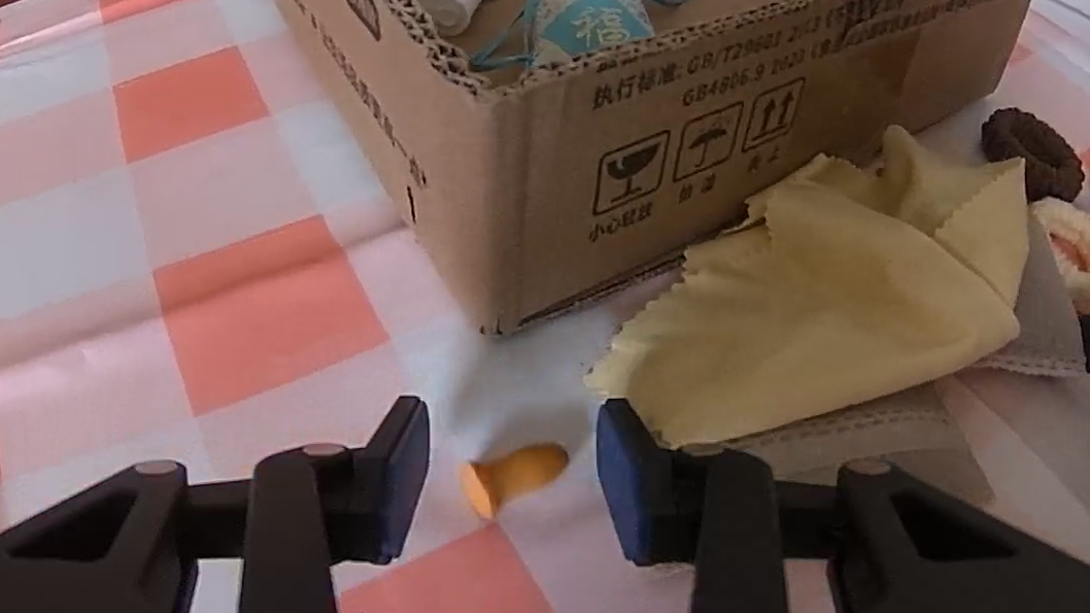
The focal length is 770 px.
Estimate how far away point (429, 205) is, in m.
0.192
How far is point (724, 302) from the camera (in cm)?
18.9
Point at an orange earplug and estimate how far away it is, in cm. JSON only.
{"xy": [490, 483], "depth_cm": 17.0}
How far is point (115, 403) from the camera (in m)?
0.177
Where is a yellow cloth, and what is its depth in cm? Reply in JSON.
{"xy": [857, 287], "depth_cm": 18.6}
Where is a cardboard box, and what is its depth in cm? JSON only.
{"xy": [542, 190], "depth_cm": 16.3}
